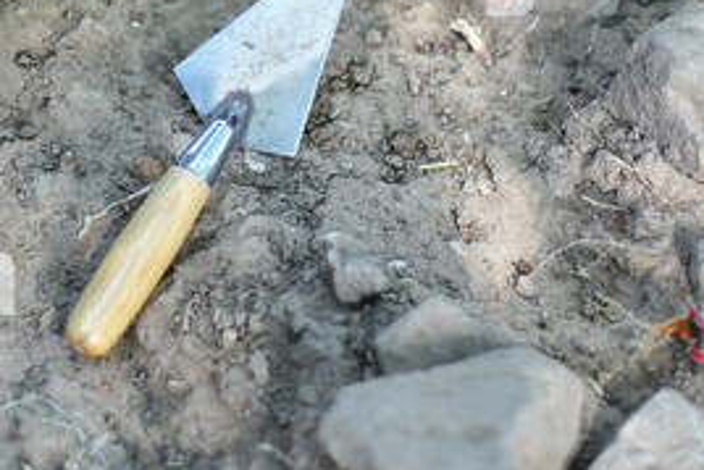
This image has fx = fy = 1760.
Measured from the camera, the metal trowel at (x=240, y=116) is 33.6 inches away.
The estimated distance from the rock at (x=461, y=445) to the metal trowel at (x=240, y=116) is 8.0 inches.
